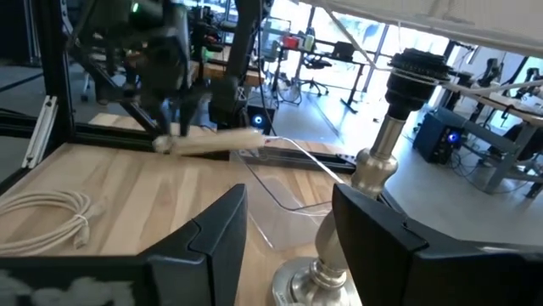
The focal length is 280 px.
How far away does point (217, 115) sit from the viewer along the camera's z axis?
63.3cm

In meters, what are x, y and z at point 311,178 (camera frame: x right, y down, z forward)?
(0.103, 0.068, 0.684)

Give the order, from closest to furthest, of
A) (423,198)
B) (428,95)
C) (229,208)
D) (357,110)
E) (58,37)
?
1. (229,208)
2. (428,95)
3. (58,37)
4. (423,198)
5. (357,110)

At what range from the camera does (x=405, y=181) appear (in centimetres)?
267.7

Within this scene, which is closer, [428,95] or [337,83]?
[428,95]

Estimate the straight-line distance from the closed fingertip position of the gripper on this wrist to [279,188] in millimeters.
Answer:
514

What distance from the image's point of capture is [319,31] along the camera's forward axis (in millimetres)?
4061

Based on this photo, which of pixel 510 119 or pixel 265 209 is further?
pixel 510 119

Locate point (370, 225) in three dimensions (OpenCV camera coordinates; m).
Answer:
(0.030, 0.022, 0.082)

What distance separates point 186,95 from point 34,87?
3.390 m

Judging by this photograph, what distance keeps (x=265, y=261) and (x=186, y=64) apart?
12.33 inches

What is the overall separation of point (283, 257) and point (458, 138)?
11.336 ft

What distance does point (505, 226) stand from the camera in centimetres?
228.9

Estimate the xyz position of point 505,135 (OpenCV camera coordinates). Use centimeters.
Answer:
(255.7, -17.1, 296.5)

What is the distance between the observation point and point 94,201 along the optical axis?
0.474 m

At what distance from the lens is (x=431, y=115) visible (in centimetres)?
332.7

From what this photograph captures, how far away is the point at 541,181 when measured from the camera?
273.6 centimetres

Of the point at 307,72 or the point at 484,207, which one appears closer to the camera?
the point at 484,207

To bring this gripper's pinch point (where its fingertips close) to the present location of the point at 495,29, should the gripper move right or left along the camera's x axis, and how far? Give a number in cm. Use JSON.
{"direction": "right", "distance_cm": 7.4}

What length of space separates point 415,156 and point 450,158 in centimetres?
45.1

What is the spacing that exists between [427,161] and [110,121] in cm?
338.7

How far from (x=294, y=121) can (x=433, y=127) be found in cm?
164.0

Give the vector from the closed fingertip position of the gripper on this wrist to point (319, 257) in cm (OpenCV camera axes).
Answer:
(4.8, 10.9, 22.1)

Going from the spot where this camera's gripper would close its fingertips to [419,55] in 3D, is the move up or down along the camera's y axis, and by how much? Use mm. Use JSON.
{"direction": "up", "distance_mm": 93}

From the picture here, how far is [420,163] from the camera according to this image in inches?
122.95

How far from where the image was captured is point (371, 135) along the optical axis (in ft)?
11.768

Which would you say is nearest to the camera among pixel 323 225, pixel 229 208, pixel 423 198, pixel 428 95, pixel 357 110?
pixel 229 208
